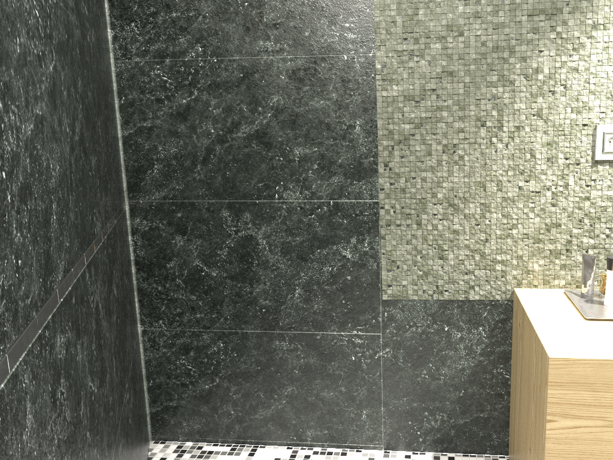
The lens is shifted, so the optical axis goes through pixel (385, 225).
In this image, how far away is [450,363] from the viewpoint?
7.01ft

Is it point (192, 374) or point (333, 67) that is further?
point (192, 374)

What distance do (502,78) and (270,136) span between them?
35.7 inches

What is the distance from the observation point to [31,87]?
2.81 ft

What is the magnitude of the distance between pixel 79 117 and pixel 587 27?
5.38 feet

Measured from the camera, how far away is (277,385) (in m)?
2.23

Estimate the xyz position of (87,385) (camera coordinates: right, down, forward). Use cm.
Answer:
(-63, 34, 110)

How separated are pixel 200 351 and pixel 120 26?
4.39 feet

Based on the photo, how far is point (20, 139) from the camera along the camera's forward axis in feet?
2.53

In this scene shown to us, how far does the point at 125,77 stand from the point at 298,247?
3.10 feet

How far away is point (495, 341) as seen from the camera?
2103 mm

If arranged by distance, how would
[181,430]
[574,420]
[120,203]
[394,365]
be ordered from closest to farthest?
[574,420] → [120,203] → [394,365] → [181,430]

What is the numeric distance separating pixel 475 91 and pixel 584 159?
479 millimetres

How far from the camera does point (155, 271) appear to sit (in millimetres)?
2183

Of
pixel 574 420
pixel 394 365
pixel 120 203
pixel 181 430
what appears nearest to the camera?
pixel 574 420

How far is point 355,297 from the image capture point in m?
2.12

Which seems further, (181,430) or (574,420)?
(181,430)

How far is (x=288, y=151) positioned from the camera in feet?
6.70

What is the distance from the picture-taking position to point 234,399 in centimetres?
226

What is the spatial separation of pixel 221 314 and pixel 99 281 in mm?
873

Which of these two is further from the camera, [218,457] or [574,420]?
[218,457]

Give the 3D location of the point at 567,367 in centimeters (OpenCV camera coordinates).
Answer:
(50, 39, 143)

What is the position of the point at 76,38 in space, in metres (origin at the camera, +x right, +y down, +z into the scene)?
(-0.78, -0.47, 1.32)
